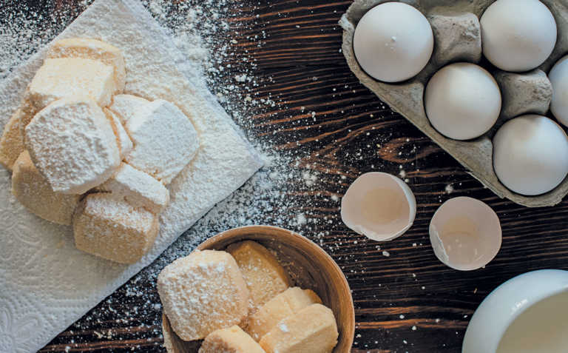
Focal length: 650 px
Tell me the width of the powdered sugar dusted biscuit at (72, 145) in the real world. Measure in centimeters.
Around 5.2 cm, I'd say.
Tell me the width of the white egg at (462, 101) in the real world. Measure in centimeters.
Around 4.4 cm, I'd say.
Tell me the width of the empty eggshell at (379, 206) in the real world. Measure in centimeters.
Around 4.2 cm, I'd say.
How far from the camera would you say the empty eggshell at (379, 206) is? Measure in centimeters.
Approximately 40.6 cm.
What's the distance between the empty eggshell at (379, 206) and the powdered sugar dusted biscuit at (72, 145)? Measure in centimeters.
roughly 18.6 cm
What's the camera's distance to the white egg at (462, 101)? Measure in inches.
Roughly 14.4 in from the viewpoint.
